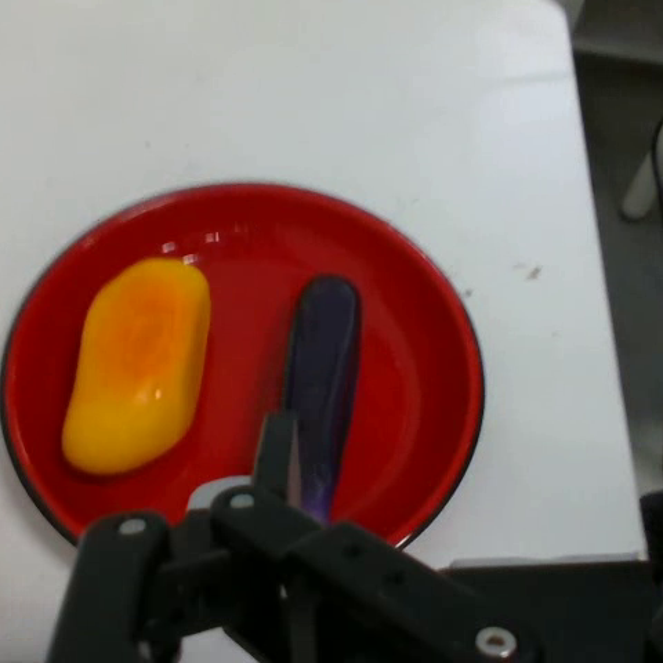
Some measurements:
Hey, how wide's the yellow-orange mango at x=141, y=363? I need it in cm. About 6.0cm, judging by the image.
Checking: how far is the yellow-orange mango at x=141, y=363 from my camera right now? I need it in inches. 15.9in.
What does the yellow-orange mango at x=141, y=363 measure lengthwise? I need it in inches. 4.6in or so.
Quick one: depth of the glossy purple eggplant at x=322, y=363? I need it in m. It's 0.418m away.
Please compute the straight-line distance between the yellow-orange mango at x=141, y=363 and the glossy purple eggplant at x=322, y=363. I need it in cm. They're about 8.8cm apart.
